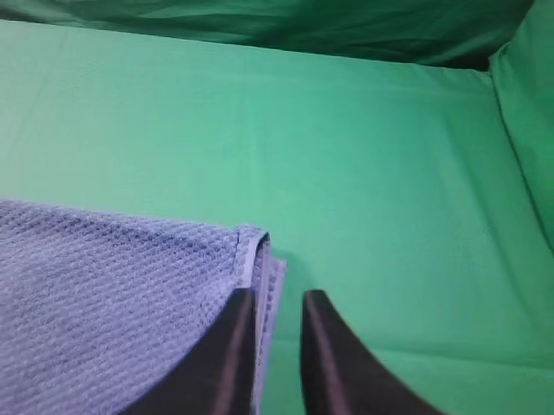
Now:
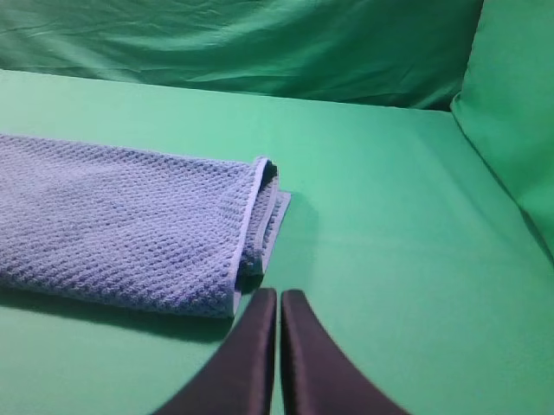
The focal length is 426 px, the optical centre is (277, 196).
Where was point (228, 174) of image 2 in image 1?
[208, 252]
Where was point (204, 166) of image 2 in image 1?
[175, 240]
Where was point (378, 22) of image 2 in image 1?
out of view
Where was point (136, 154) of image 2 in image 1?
[83, 222]
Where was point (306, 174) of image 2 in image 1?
[305, 215]
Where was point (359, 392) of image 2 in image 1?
on the gripper
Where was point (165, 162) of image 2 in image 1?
[124, 234]
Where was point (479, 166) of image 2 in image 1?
[517, 186]
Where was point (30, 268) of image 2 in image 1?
out of view
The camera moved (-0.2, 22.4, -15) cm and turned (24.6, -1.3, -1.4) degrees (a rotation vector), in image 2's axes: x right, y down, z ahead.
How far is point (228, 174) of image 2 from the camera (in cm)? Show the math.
Same point in image 1: (208, 252)
Lens distortion: small
Corrected for the turn = (208, 252) rotated by (-24.6, 1.3, 1.4) degrees = (203, 460)
Parallax in y = 460 - 174 = 286 px
Pixels from centre = 460 - 196 = 264 px
Depth = (focal length × move down - pixels from centre × move ahead) / parallax = (426 × 22.4 - 264 × (-15)) / 286 = (9542.4 - (-3960)) / 286 = 13502.4 / 286 = 47.2 cm
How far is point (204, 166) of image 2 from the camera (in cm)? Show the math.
Same point in image 1: (175, 240)
Lens distortion: small
Corrected for the turn = (175, 240) rotated by (-24.6, 1.3, 1.4) degrees = (167, 443)
Parallax in y = 443 - 166 = 277 px
Pixels from centre = 443 - 196 = 247 px
Depth = (focal length × move down - pixels from centre × move ahead) / parallax = (426 × 22.4 - 247 × (-15)) / 277 = (9542.4 - (-3705)) / 277 = 13247.4 / 277 = 47.8 cm
